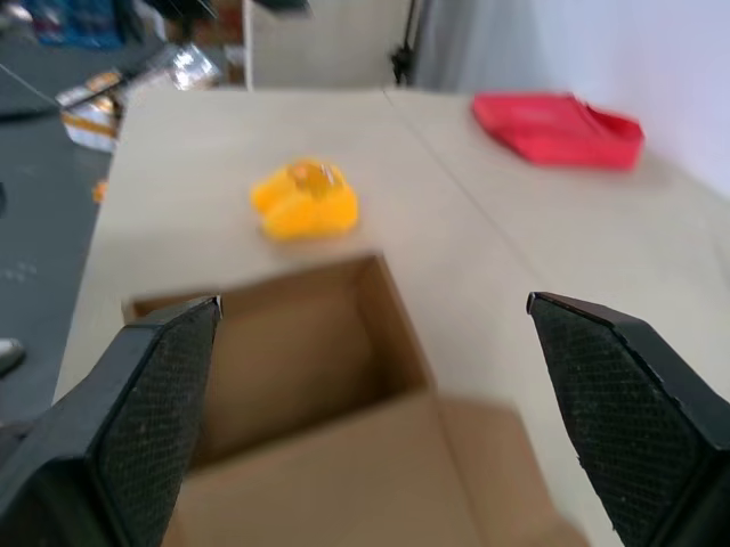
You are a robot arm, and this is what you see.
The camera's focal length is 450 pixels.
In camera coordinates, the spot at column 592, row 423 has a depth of 7.7 cm.
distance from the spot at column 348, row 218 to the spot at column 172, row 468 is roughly 36.0 cm
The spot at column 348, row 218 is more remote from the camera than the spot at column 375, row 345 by 12.8 cm.
